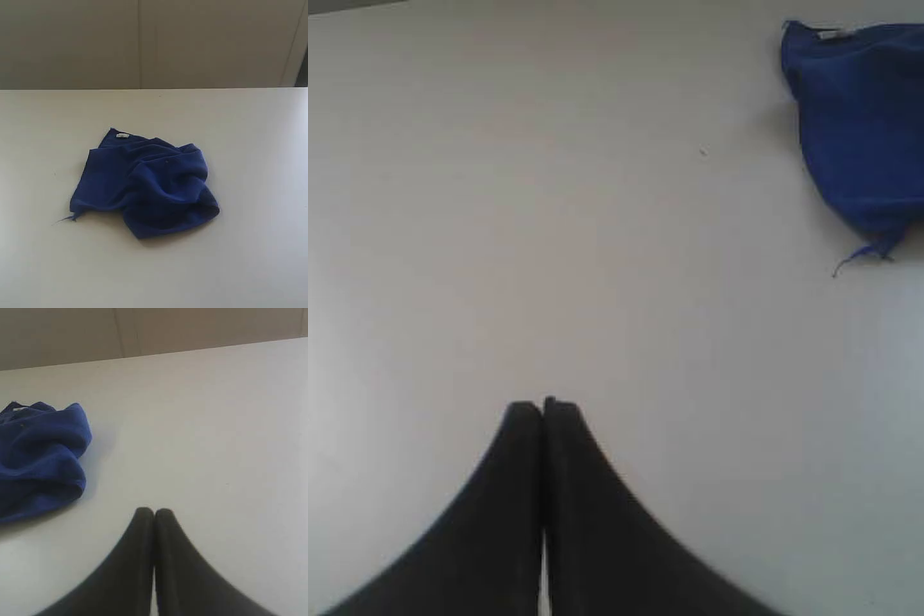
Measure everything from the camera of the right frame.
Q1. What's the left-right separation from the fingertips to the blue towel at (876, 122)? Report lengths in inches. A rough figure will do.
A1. Right by 8 inches

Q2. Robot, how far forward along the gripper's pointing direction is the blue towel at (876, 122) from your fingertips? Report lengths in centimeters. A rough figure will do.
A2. Roughly 27 centimeters

